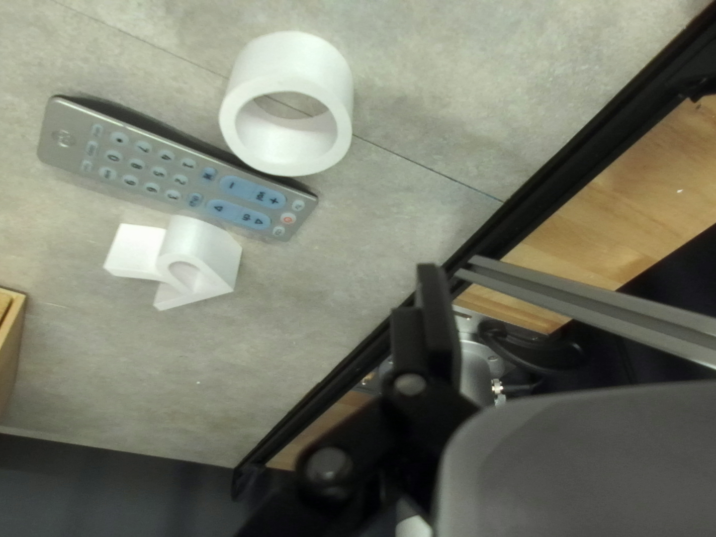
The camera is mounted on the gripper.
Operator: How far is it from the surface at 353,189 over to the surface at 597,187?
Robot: I get 16.6 centimeters.
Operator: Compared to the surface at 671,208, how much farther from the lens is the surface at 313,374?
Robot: Roughly 19.9 centimeters.
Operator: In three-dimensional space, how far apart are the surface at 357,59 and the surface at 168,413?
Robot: Best guess: 50.6 centimeters.
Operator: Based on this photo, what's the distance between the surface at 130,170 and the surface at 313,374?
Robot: 31.0 centimeters or so.
